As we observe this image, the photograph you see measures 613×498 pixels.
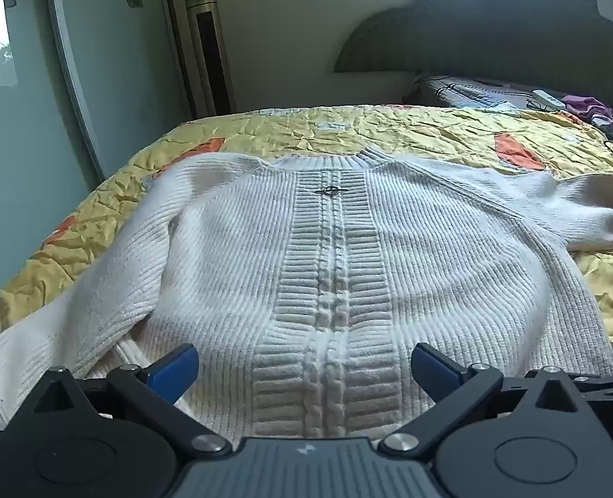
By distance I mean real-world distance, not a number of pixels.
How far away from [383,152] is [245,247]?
264 mm

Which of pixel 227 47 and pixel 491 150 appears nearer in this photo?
pixel 491 150

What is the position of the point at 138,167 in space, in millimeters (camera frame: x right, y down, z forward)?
(-329, -164, 574)

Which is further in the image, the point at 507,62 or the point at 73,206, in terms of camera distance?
the point at 507,62

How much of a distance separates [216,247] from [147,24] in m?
1.35

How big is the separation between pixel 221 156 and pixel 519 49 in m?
1.63

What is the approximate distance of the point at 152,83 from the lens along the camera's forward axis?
116.3cm

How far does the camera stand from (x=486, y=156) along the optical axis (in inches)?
18.15

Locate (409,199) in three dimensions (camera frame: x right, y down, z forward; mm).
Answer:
(118, -58, 361)

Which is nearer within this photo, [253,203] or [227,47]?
[253,203]

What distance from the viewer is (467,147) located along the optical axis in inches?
20.21

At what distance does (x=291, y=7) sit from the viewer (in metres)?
1.21

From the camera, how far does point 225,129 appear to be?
69.8cm

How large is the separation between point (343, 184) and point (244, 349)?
0.873ft

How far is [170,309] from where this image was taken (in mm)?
244

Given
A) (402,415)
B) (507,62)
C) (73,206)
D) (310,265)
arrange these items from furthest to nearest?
1. (507,62)
2. (73,206)
3. (310,265)
4. (402,415)

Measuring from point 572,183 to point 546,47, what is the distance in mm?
1476

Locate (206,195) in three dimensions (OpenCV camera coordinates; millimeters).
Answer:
(-130, -71, 414)

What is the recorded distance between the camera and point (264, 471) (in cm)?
4.7

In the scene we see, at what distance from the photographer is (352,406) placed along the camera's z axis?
0.17 meters

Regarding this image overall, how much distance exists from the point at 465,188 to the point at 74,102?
1.03m

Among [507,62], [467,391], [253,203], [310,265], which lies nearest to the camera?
[467,391]

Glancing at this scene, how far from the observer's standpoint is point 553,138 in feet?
1.82
